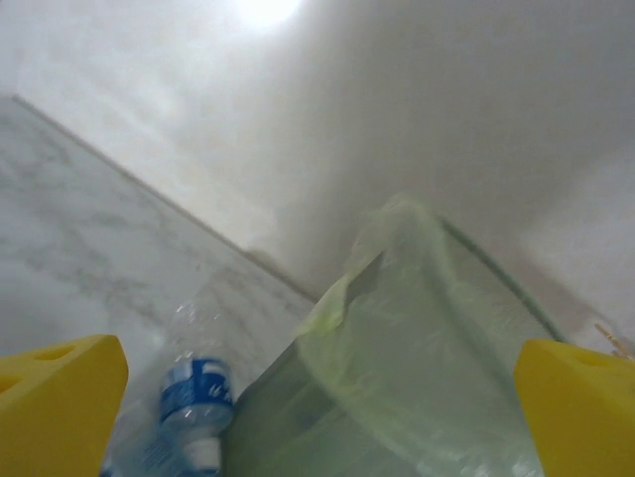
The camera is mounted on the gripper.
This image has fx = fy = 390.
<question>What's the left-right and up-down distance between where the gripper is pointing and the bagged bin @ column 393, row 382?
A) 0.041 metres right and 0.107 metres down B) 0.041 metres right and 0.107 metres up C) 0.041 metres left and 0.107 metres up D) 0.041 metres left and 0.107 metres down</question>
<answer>A)</answer>
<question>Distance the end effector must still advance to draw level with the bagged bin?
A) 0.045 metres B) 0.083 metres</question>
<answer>B)</answer>
